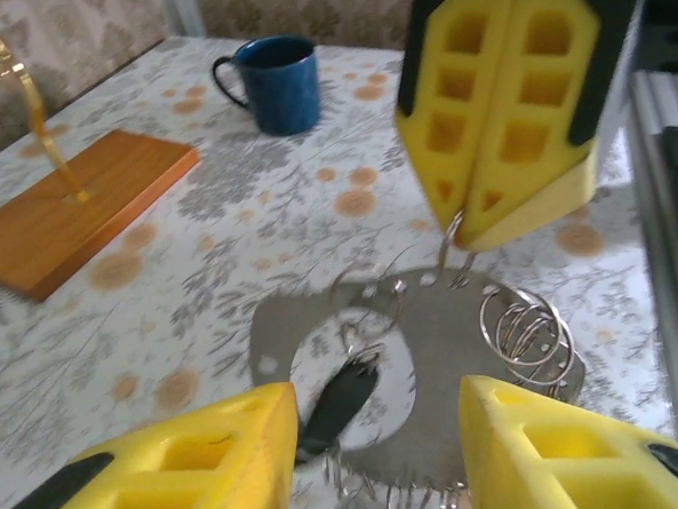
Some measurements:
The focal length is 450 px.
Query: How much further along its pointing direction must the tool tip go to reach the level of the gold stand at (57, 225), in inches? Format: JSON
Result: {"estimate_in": 11.7}
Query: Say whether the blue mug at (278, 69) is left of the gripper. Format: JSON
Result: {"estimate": true}
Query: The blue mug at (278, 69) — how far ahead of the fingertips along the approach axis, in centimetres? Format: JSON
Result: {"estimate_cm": 41.2}
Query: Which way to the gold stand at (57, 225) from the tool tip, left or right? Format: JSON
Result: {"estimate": "left"}
